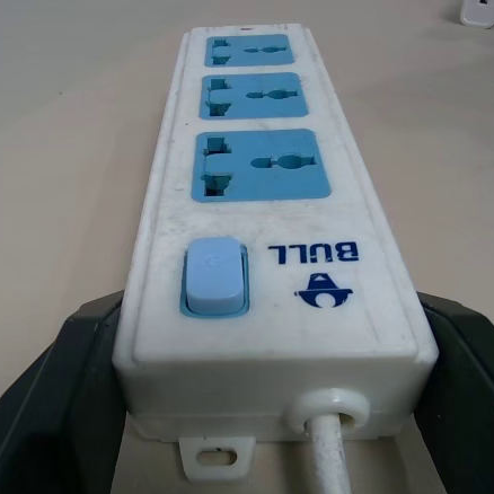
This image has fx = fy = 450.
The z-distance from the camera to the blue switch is 8 cm.
